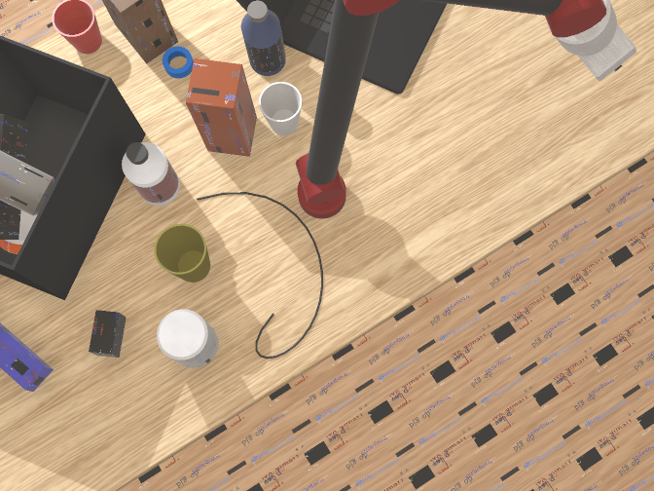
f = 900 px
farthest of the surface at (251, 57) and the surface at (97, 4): the surface at (97, 4)
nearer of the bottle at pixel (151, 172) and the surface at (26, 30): the bottle at pixel (151, 172)
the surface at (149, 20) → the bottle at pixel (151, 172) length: 0.26 m
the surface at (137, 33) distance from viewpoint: 1.43 m
